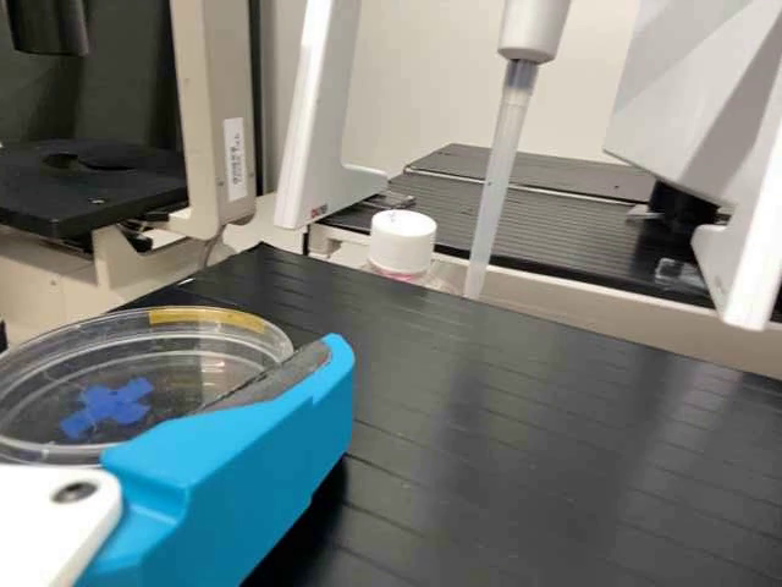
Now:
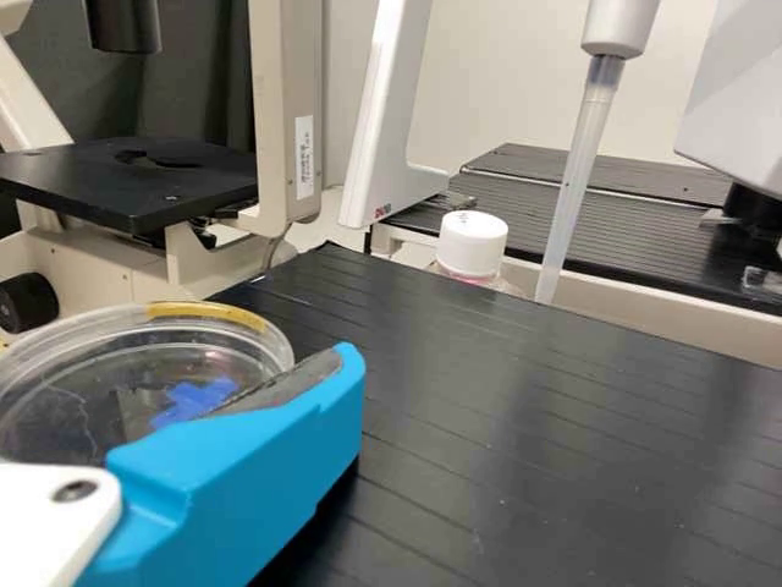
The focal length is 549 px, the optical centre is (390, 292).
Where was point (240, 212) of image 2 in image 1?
[171, 214]
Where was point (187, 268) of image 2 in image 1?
[117, 272]
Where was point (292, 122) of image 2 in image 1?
[221, 125]
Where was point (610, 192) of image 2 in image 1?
[544, 190]
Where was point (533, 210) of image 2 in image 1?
[469, 209]
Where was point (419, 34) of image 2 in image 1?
[348, 37]
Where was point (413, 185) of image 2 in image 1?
[350, 185]
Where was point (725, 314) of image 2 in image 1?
[639, 304]
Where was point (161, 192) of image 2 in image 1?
[86, 195]
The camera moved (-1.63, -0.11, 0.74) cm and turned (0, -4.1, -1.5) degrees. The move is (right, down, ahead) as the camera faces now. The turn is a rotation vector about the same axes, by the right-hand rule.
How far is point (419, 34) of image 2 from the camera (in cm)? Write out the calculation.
Match in image 1: (348, 37)
Lens distortion: small
Without the rotation = (348, 37) rotated by (0, 4.1, 1.5) degrees = (394, 37)
Parallax in x = 394 - 419 = -25 px
Pixels from centre = 394 - 390 = 4 px
Depth = (focal length · move right - pixels from centre · move ahead) / parallax = (549 · (-1.63) - 4 · 0.74) / (-25) = (-894.87 - 2.96) / (-25) = -897.83 / (-25) = 35.9 cm
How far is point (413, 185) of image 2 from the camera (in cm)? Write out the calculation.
Match in image 1: (350, 185)
Lens distortion: small
Without the rotation = (350, 185) rotated by (0, 4.1, 1.5) degrees = (392, 185)
Parallax in x = 392 - 413 = -21 px
Pixels from centre = 392 - 390 = 2 px
Depth = (focal length · move right - pixels from centre · move ahead) / parallax = (549 · (-1.63) - 2 · 0.74) / (-21) = (-894.87 - 1.48) / (-21) = -896.35 / (-21) = 42.7 cm
